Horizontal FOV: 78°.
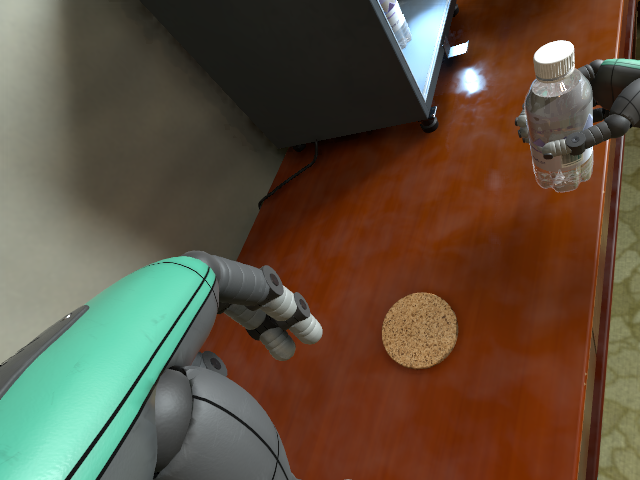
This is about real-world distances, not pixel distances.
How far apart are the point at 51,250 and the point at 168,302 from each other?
598 millimetres

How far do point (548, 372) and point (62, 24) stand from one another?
78.5 centimetres

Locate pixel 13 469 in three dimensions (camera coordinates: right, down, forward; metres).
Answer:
(-0.047, 0.035, 0.060)

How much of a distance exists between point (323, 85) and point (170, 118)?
0.953ft

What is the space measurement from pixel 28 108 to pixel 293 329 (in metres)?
0.581

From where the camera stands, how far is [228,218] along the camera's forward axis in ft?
2.740

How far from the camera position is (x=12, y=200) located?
547 millimetres

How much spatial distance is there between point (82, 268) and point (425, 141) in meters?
0.591

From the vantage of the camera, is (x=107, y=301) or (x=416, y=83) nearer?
(x=107, y=301)

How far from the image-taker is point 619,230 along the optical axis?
1.144 m

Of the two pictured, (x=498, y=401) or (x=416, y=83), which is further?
(x=416, y=83)

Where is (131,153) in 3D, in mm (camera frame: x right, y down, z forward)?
(-319, -146, 671)

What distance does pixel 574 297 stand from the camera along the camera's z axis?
1.419ft

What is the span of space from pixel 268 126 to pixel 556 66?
54.0cm

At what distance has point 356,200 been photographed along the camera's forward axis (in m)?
0.689

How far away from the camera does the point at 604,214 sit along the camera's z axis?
0.498m

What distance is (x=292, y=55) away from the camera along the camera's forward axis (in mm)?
610

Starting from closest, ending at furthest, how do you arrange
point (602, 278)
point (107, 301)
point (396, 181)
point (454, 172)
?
point (107, 301) < point (602, 278) < point (454, 172) < point (396, 181)

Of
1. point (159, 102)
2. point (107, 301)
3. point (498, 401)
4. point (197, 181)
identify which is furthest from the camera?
point (197, 181)

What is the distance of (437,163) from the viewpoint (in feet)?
2.073

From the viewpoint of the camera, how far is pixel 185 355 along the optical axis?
0.332 ft

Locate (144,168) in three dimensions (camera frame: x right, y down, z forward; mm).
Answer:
(-305, -124, 690)

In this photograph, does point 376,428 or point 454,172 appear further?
point 454,172
